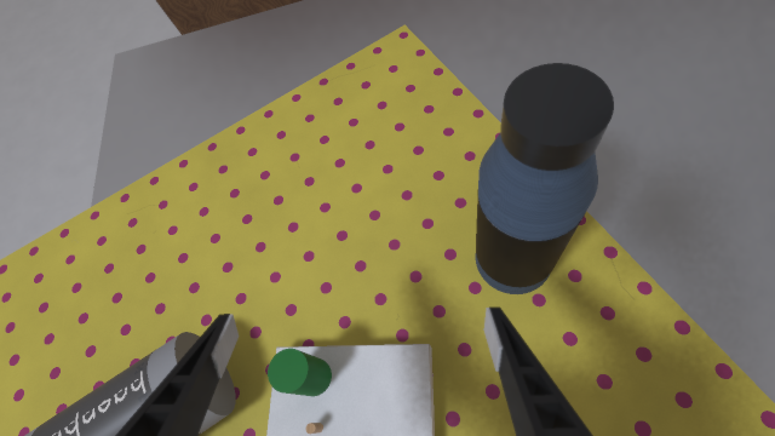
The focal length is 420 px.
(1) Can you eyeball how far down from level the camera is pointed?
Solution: About 63°.
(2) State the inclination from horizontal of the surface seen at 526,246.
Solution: About 90°.
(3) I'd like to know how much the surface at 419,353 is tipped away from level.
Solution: About 0°.
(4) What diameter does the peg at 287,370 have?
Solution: About 1.9cm.
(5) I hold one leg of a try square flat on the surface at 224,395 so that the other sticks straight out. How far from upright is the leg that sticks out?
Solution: About 90°.
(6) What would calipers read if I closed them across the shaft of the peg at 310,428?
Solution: About 0.5cm.
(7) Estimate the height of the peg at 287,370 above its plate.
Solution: About 3.6cm.
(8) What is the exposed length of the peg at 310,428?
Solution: About 1.2cm.
